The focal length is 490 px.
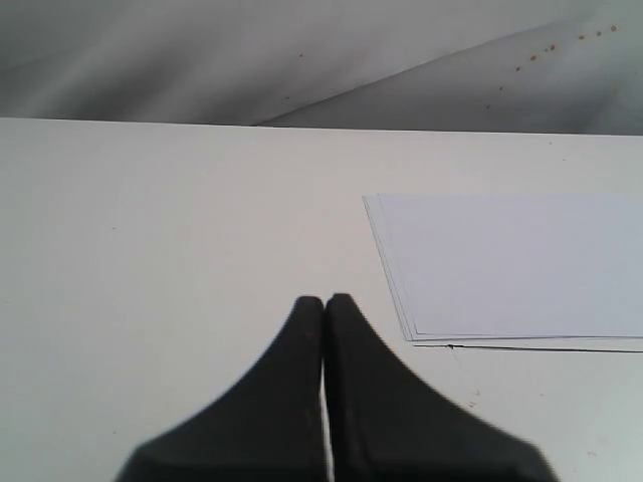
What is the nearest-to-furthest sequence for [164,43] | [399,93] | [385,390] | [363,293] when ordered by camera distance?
[385,390] → [363,293] → [164,43] → [399,93]

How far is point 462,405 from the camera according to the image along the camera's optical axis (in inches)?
12.91

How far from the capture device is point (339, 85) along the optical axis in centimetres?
75.0

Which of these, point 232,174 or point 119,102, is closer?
point 232,174

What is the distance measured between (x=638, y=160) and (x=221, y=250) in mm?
552

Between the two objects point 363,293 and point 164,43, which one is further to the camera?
point 164,43

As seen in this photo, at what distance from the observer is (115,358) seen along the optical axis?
343 mm

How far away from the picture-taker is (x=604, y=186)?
0.586 m

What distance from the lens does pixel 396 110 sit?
30.69 inches

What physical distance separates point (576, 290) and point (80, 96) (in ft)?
2.269

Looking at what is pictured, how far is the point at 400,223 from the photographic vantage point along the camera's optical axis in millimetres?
498

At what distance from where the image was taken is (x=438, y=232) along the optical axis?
49.0cm

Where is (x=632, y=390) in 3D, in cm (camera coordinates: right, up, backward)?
(21.6, -11.8, -34.5)

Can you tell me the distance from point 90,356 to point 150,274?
8.8 cm

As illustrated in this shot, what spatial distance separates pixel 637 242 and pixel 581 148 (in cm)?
22.2

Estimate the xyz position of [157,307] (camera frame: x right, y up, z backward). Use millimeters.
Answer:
(-126, -69, -385)

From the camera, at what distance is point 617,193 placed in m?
0.573

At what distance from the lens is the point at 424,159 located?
623mm

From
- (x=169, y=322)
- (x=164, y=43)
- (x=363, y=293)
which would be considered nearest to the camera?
(x=169, y=322)

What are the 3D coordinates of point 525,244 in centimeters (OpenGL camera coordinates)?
(19.9, -2.5, -48.0)

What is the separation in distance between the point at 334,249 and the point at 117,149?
0.313m

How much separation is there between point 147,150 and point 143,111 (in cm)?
18.8

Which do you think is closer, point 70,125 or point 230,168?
point 230,168
